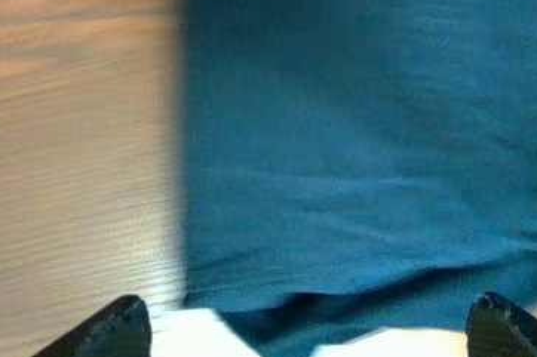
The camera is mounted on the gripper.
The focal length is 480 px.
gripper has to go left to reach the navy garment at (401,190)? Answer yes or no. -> No.
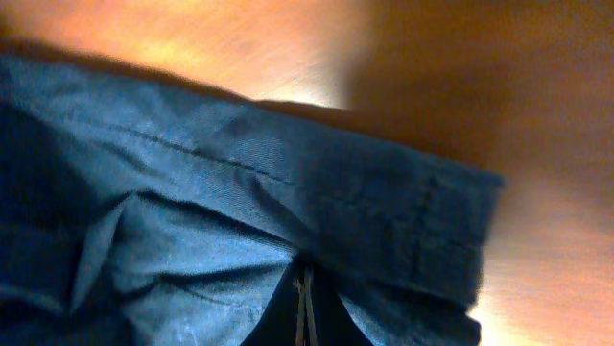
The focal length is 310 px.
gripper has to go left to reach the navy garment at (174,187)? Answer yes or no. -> Yes.
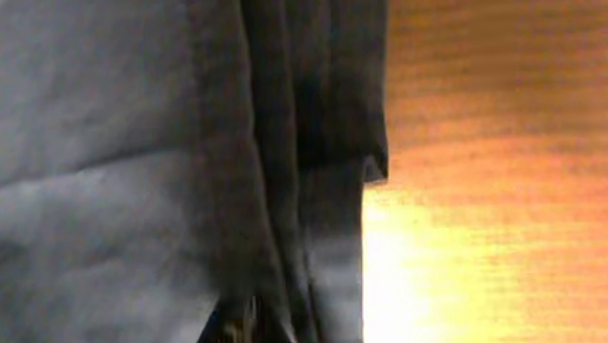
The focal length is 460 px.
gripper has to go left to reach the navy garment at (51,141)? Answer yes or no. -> Yes.
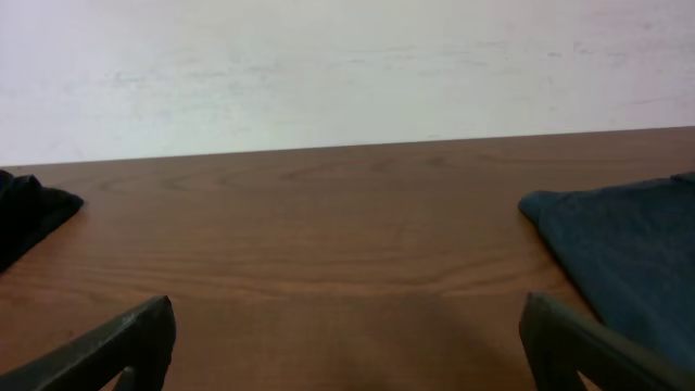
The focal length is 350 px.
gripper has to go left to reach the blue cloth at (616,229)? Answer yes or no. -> No.
